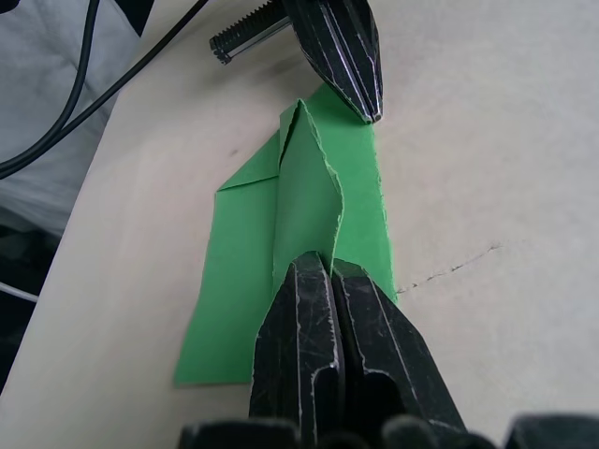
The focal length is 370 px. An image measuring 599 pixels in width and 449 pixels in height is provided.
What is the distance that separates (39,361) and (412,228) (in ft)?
0.51

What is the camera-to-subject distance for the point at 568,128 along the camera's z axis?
0.11 metres

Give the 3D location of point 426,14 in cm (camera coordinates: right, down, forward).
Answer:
(5.9, -9.7, 16.9)

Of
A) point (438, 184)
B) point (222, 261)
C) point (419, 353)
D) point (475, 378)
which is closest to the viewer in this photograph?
point (419, 353)

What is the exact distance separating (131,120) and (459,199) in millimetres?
205

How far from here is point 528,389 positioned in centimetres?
7.9

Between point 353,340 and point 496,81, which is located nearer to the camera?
point 353,340

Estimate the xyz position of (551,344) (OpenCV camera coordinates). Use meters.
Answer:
(0.057, 0.028, 0.081)

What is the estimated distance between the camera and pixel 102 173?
0.702ft

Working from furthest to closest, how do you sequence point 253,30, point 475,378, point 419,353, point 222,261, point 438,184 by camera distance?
point 253,30
point 222,261
point 438,184
point 475,378
point 419,353

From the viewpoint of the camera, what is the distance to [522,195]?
10.3cm

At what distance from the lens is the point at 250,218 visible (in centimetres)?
14.4

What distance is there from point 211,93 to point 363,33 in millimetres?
100

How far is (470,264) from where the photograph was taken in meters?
0.10

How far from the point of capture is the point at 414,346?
0.210 ft

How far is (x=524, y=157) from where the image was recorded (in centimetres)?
11.0

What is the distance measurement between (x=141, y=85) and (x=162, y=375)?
208 millimetres

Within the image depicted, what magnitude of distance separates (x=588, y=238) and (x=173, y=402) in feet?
0.41

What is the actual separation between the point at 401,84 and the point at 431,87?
0.01m

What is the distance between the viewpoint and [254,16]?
17.0 centimetres

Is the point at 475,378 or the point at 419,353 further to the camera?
the point at 475,378

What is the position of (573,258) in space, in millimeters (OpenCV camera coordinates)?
(67, 9, 89)

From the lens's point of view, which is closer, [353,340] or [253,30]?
[353,340]
